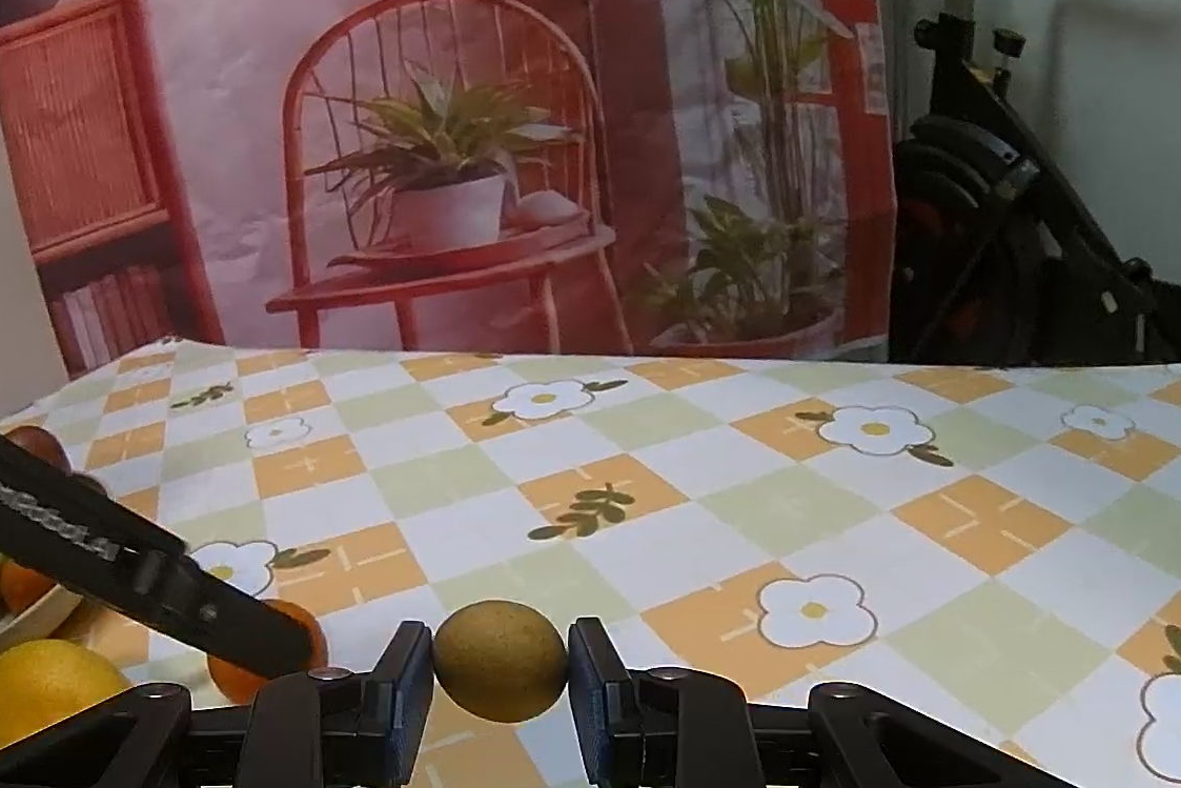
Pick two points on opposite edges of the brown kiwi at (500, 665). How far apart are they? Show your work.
True size ~ 2.3 cm
Endpoints: (500, 600), (500, 723)
Size in pixels = 723 - 600 = 123 px
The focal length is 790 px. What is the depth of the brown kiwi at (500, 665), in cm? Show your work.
Depth = focal length * true size / size in pixels = 790 * 2.3 / 123 = 14.8 cm
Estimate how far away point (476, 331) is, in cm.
101.9
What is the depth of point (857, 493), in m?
0.292
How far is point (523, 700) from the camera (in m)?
0.138
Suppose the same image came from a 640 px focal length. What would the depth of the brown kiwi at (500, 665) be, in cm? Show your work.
Depth = focal length * true size / size in pixels = 640 * 2.3 / 123 = 12.0 cm
